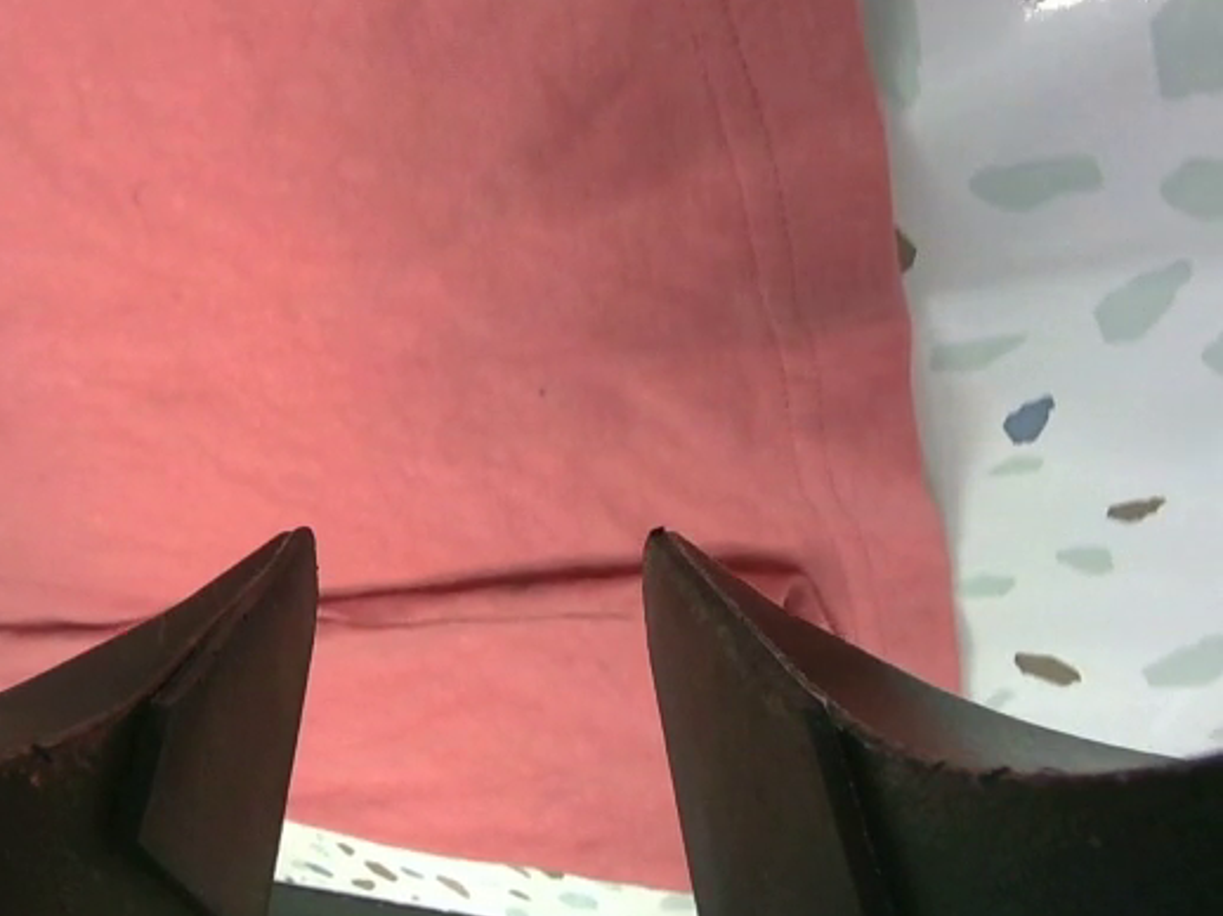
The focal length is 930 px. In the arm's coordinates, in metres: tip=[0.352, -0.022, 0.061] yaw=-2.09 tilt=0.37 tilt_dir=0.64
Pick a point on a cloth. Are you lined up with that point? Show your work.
Cloth: pixel (180, 213)
Spot straight below the gripper: (567, 362)
Offset right in the picture ~ -0.084 m
Offset up in the picture ~ 0.019 m
Picture right, in the arm's axes = (cos(yaw), sin(yaw)) = (cos(-2.09), sin(-2.09)) = (-0.496, -0.868)
Picture up, in the arm's axes = (-sin(yaw), cos(yaw)) = (0.868, -0.496)
Move = offset right * picture right + offset up * picture up = -0.084 * (-0.496, -0.868) + 0.019 * (0.868, -0.496) = (0.058, 0.063) m
New position = tip + move = (0.352, -0.022) + (0.058, 0.063) = (0.410, 0.041) m
Length of the move = sqrt(0.058**2 + 0.063**2) = 0.086 m
Lined up (within 0.02 m)? 0.086 >= 0.02, so no
